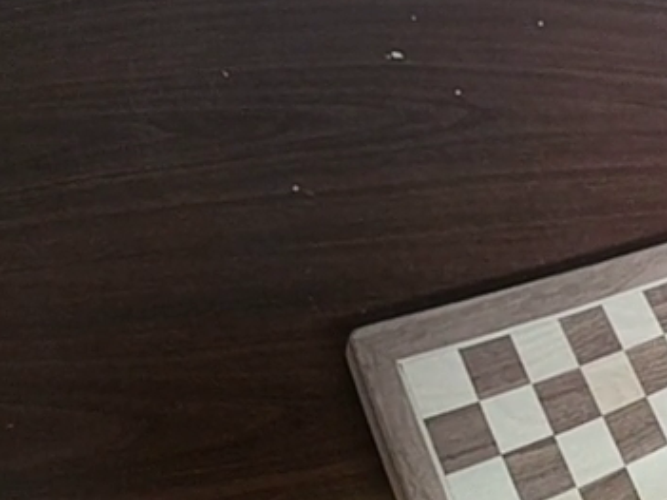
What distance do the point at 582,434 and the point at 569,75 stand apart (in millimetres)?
292

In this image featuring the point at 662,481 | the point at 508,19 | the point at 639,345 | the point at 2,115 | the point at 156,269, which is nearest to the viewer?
the point at 662,481

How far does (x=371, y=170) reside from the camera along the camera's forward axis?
1.330 feet

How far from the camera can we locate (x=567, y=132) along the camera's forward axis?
435 mm

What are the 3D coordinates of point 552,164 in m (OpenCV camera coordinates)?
(0.150, -0.059, 0.418)

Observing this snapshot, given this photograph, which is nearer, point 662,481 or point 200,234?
point 662,481

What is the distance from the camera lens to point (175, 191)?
389 mm

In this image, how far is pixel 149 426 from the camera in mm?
318

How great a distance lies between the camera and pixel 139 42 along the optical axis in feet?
1.48

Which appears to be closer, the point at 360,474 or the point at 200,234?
the point at 360,474

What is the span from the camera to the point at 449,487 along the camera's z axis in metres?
0.29

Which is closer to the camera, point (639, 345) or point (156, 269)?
point (639, 345)

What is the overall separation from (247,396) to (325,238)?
0.10 m

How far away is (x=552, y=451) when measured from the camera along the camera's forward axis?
0.30m

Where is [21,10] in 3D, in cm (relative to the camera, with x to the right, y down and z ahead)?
(-26.5, -19.2, 46.6)

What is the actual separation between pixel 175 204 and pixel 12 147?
0.429 ft

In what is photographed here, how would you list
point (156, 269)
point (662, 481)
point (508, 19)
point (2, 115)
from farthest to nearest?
1. point (508, 19)
2. point (2, 115)
3. point (156, 269)
4. point (662, 481)

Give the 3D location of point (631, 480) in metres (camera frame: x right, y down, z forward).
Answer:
(0.150, 0.121, 0.289)

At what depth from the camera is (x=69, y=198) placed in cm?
38.2

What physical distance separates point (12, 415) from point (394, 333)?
0.700 ft

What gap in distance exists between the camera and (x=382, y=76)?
1.466 feet

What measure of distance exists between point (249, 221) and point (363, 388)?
0.13 meters

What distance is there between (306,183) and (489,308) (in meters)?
0.14
